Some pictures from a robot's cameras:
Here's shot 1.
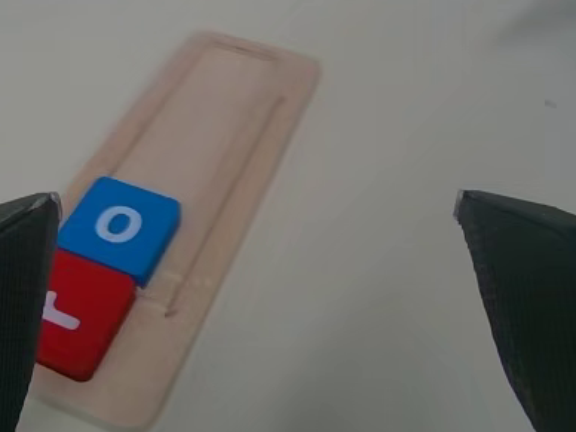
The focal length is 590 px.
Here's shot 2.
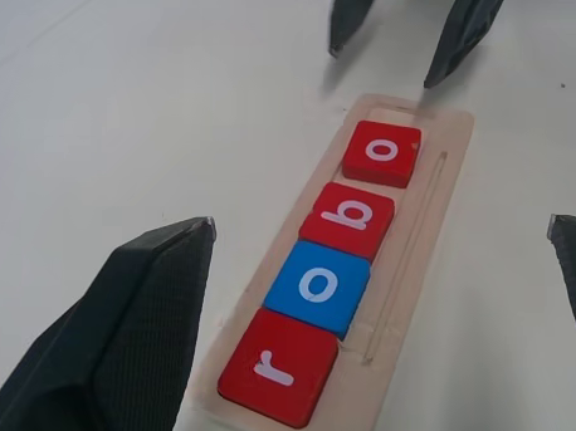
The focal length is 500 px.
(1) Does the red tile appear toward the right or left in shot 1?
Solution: Left
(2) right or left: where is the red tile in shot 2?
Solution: Right
